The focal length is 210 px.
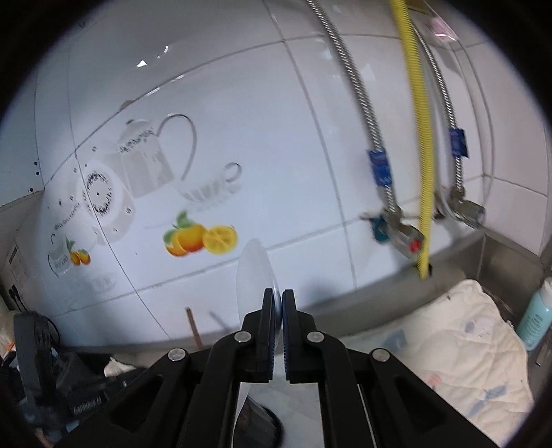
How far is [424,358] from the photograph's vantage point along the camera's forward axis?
231 millimetres

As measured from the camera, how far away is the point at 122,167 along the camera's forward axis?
212 millimetres

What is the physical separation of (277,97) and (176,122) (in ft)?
0.40

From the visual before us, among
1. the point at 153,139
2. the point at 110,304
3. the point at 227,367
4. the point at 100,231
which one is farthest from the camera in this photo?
the point at 110,304

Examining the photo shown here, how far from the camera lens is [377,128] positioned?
0.18 meters

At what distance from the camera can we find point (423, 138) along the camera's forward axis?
190 millimetres

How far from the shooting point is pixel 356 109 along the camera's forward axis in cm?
21.0

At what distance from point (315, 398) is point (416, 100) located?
1.392 feet

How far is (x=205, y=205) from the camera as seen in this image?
0.24 m

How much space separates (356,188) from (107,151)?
0.34 m

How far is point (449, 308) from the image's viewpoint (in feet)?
0.87

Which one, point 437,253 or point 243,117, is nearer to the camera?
point 243,117

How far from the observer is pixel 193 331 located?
0.30 m

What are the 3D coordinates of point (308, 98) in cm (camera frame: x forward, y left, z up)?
(20.4, -3.7, 16.2)

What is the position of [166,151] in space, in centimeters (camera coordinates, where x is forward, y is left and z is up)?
(21.3, 13.3, 10.4)

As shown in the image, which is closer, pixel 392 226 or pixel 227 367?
pixel 227 367

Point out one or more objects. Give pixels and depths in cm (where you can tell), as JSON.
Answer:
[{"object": "yellow hose", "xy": [422, 137], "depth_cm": 19.0}, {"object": "teal soap bottle", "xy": [536, 320]}, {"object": "white plastic spoon", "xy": [253, 275]}, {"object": "chopstick", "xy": [193, 326]}]

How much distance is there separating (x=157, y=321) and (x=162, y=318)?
16mm
